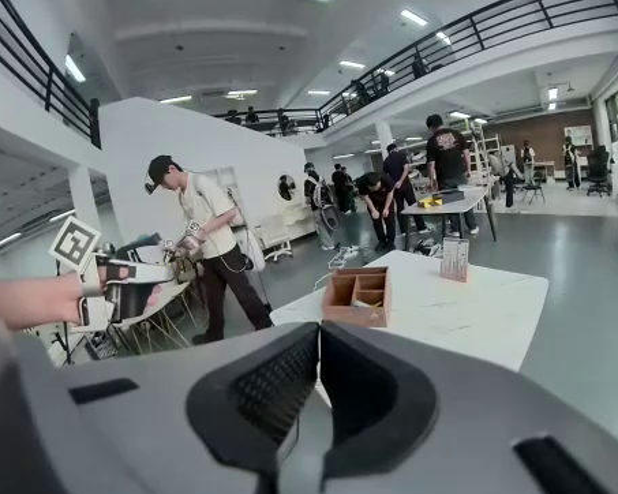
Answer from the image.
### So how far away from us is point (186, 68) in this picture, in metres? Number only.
4.47

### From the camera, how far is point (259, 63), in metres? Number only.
5.08

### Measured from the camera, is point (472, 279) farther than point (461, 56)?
No.

